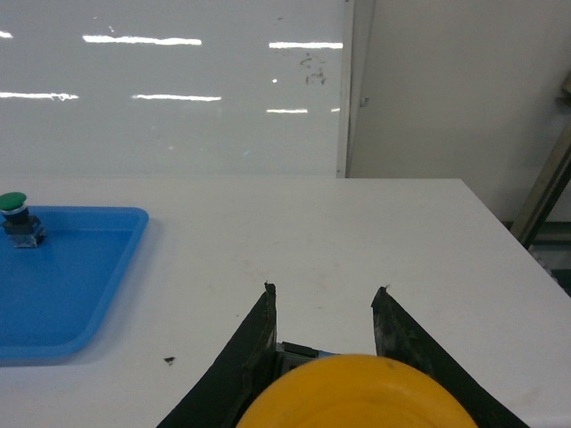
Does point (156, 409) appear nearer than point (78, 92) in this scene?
Yes

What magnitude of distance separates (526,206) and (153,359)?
1.070 metres

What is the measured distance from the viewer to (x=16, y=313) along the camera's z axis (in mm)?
421

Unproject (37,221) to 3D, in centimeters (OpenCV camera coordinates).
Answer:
(-36.1, -0.7, 50.5)

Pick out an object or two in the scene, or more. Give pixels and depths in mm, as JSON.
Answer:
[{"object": "yellow button", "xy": [357, 396], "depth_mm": 68}]

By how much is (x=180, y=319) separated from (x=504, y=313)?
0.413 meters

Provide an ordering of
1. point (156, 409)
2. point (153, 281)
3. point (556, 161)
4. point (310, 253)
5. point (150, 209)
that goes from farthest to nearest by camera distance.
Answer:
point (556, 161) > point (150, 209) > point (310, 253) > point (153, 281) > point (156, 409)

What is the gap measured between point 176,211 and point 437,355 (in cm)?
58.2

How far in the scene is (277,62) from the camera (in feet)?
2.160

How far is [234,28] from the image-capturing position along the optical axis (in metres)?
0.633

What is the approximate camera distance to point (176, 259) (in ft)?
1.684

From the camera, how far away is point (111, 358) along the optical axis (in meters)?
0.387

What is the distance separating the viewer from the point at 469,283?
508 millimetres

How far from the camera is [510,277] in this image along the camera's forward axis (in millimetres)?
521

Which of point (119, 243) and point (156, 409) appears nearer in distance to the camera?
point (156, 409)

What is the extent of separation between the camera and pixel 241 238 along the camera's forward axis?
559 millimetres

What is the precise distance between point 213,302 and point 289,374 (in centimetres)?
40.0

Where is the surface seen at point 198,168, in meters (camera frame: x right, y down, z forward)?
(-0.187, -0.114, 0.716)
